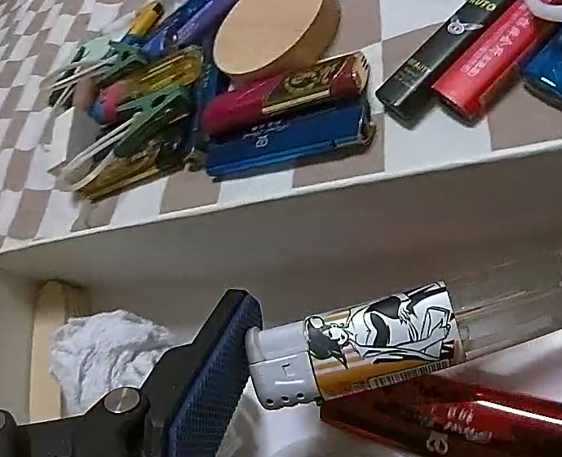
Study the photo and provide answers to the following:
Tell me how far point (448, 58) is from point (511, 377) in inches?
4.59

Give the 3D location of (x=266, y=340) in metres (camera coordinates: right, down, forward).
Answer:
(-0.004, 0.024, 0.109)

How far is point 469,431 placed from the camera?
0.106 meters

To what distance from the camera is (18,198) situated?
0.340 metres

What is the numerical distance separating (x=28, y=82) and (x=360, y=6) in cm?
35.3

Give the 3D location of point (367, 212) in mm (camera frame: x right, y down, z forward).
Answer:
(19, -3, 110)

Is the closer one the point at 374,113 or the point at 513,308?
the point at 513,308

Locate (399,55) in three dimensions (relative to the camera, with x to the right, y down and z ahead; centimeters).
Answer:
(4.7, -7.1, 19.4)

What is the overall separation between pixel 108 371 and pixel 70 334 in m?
0.039

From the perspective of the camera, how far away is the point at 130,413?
0.262 feet

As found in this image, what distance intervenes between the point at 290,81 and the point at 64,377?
14.7cm

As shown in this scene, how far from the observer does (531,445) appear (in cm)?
9.7

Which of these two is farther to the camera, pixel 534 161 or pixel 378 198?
pixel 378 198

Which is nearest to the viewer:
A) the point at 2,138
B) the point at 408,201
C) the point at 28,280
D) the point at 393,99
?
the point at 408,201

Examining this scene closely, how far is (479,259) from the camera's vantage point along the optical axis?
123 millimetres

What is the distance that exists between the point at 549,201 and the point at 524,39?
90 millimetres

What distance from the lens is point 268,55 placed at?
22.0 centimetres

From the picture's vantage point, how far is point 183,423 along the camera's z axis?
8.0 cm

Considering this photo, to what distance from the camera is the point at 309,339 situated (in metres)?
0.106

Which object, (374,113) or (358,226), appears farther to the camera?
(374,113)

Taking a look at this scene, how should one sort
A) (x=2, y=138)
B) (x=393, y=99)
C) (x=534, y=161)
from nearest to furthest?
1. (x=534, y=161)
2. (x=393, y=99)
3. (x=2, y=138)

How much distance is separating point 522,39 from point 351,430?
0.141m

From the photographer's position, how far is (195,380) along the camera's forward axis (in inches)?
3.53
